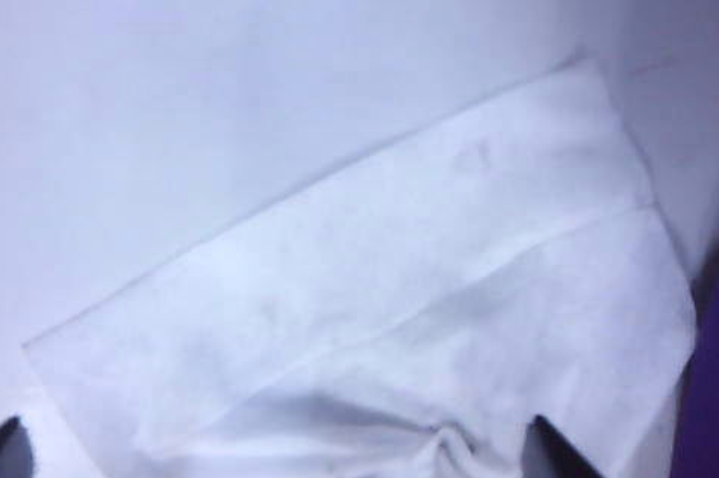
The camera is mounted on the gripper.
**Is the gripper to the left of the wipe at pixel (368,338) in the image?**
Yes.

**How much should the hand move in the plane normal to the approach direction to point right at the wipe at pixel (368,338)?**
Right: 0.6 inches, down: 2.0 inches.

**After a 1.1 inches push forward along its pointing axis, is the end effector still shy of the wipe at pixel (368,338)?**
Yes.

